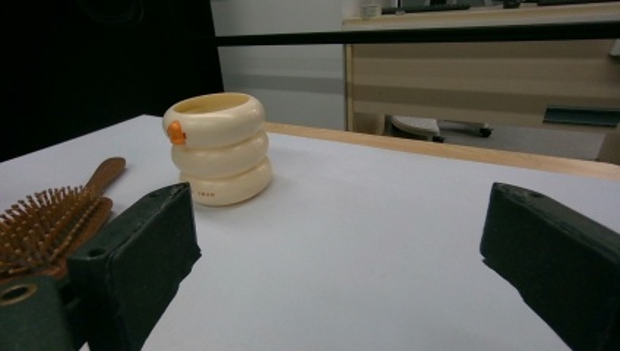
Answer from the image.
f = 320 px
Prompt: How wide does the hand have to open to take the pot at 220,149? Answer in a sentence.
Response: The pot at 220,149 is roughly 10 cm across.

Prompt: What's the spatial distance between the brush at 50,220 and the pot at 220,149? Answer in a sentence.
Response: The distance of the brush at 50,220 from the pot at 220,149 is about 16 cm.

